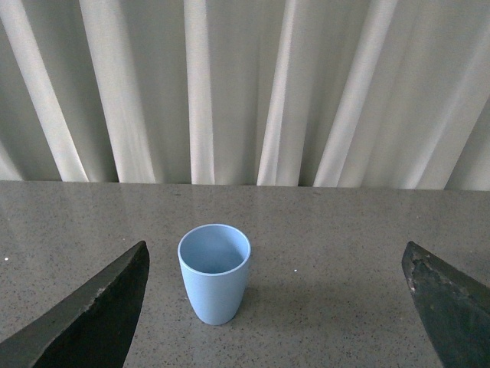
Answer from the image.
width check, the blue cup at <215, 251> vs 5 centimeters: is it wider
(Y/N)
Y
